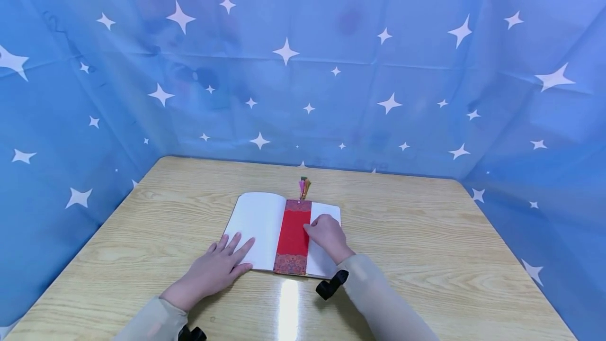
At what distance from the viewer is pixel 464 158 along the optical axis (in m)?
0.69

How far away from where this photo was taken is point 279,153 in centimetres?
71.7

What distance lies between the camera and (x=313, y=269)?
1.499ft

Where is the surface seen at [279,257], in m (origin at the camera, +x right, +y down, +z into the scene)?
(-0.036, 0.207, 0.480)

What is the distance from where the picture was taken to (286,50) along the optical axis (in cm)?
52.9

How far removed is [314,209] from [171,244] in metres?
0.34

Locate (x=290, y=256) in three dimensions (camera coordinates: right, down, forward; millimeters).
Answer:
(-12, 206, 479)

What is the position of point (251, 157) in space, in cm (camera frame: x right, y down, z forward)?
(-14.8, -4.9, 73.0)

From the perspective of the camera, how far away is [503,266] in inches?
20.46

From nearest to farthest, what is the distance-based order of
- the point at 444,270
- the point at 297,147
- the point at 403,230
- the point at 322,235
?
1. the point at 322,235
2. the point at 444,270
3. the point at 403,230
4. the point at 297,147

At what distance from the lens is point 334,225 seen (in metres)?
0.45

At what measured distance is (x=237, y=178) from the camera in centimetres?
67.8

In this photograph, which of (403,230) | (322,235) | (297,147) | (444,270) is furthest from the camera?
(297,147)

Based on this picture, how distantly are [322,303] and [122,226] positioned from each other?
48.4 centimetres

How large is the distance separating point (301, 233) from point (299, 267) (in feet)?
0.28

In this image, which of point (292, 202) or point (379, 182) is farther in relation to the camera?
point (379, 182)

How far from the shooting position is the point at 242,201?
23.81 inches

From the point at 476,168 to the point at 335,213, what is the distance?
0.47 metres

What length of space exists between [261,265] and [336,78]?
51.9cm

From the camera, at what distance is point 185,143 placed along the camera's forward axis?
693 mm

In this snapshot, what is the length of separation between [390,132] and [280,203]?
0.39m

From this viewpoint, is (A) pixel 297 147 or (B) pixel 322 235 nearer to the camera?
(B) pixel 322 235
